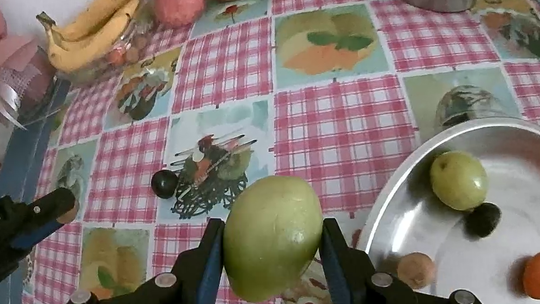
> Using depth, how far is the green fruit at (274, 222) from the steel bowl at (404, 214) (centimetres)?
My estimate is 13.4 centimetres.
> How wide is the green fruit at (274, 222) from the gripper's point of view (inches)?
Around 1.5 inches across.
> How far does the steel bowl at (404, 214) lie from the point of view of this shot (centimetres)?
It's 19.1 centimetres away.
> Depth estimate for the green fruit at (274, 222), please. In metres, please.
Looks like 0.101 metres.
